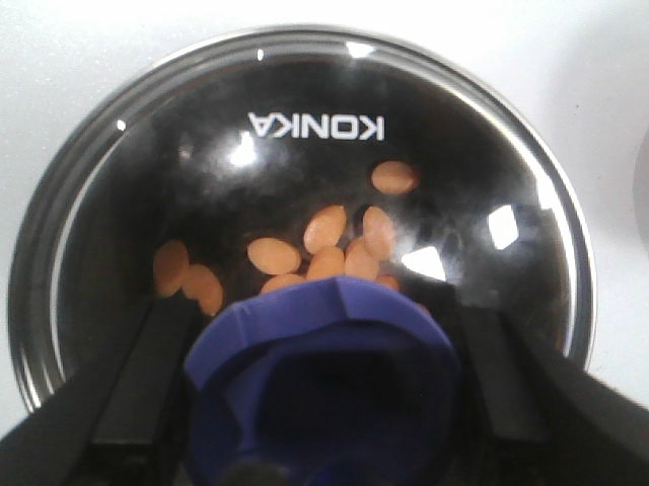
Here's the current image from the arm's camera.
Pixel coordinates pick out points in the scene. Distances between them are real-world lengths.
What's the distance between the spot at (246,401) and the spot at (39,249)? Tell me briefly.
Close to 0.101 metres.
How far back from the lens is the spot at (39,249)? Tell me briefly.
Approximately 0.154 metres.
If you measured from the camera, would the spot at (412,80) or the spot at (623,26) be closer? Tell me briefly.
It looks like the spot at (412,80) is nearer.
